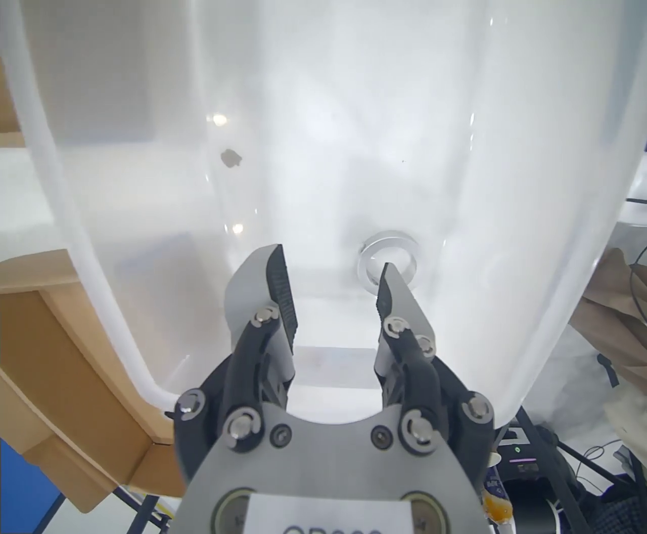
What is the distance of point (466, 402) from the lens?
70mm

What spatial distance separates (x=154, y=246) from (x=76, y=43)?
3.56 inches

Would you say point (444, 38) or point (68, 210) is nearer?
point (68, 210)

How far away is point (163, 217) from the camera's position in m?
0.137

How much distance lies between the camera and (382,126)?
5.84 inches

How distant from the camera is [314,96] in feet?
0.470

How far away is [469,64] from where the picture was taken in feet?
0.422

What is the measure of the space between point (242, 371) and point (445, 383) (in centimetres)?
6.6

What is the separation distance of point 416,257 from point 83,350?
379 mm

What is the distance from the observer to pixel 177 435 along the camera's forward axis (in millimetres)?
64

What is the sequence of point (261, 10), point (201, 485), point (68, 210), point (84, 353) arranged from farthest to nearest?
point (84, 353) > point (261, 10) > point (68, 210) > point (201, 485)

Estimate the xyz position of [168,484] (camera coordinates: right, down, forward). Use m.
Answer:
(-0.197, 0.279, 0.289)

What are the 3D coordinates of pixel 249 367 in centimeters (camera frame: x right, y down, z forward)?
(-2.3, 3.2, 7.6)

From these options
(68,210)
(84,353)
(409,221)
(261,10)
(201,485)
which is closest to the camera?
(201,485)

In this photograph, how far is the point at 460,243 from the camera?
0.575 ft

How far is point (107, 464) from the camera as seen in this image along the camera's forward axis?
0.288 metres

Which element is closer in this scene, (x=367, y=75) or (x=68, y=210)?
(x=68, y=210)

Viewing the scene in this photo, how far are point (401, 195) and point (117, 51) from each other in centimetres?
16.9

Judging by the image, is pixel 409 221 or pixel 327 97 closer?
pixel 327 97

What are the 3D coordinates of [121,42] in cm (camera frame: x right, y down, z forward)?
(-9.0, -10.1, 9.7)

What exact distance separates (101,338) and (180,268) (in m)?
0.201

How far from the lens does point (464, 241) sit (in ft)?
0.565

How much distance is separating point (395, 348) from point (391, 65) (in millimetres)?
152
